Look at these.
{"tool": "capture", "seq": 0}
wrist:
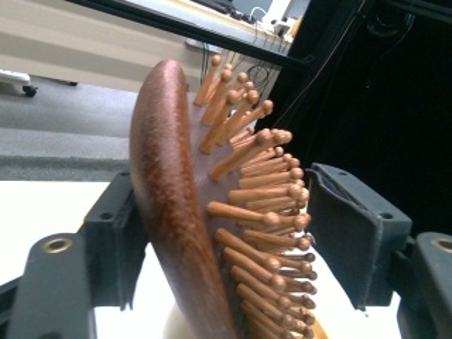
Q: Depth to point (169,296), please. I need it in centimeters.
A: 26.2 centimetres
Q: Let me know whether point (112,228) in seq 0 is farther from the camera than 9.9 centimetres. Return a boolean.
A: false
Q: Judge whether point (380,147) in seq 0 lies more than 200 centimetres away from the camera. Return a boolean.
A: false
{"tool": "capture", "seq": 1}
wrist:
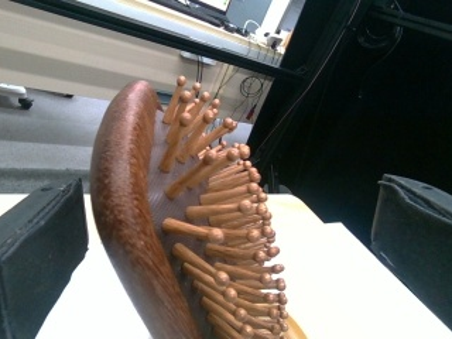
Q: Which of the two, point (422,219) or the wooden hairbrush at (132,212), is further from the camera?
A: point (422,219)
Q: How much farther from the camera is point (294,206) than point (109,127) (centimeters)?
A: 48.2 centimetres
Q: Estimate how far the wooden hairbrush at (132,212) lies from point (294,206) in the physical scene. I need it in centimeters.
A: 50.9 centimetres
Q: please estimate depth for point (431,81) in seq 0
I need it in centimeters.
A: 112.7 centimetres
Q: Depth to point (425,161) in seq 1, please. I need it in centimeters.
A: 113.2 centimetres
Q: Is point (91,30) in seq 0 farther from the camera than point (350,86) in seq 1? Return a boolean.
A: false
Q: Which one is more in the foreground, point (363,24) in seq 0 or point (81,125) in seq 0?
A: point (363,24) in seq 0
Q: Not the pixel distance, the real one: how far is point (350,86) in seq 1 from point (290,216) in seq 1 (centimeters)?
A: 103.3 centimetres
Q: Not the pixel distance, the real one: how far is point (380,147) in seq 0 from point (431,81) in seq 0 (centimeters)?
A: 28.3 centimetres
